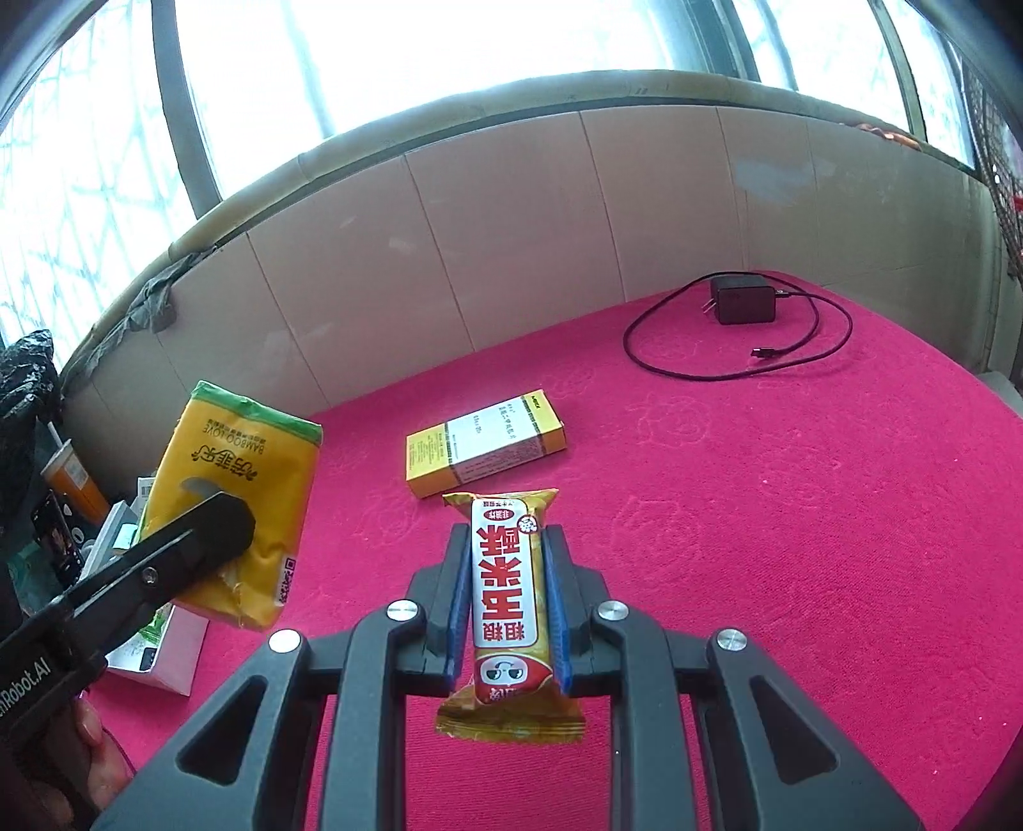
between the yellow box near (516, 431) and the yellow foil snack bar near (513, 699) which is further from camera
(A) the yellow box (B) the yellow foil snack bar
A
